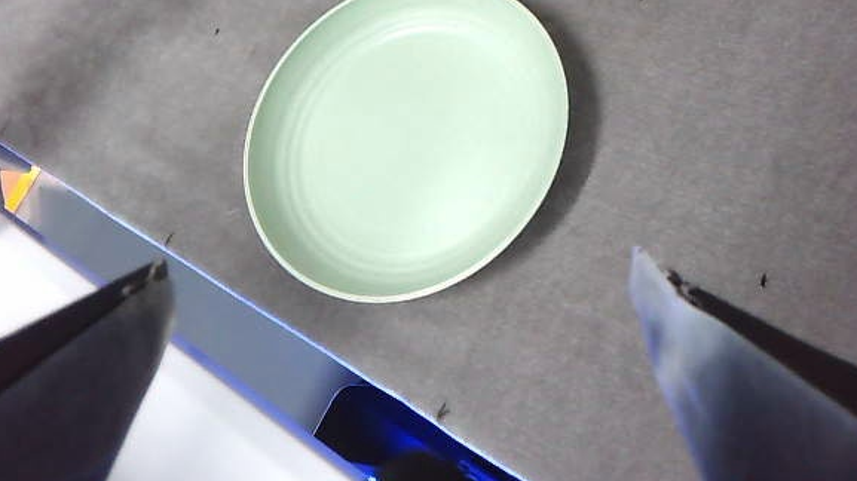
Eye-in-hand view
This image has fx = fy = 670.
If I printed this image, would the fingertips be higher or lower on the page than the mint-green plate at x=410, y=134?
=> lower
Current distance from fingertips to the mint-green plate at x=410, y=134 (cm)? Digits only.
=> 26.1
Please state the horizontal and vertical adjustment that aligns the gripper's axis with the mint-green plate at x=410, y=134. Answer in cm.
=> right 0.1 / down 6.1
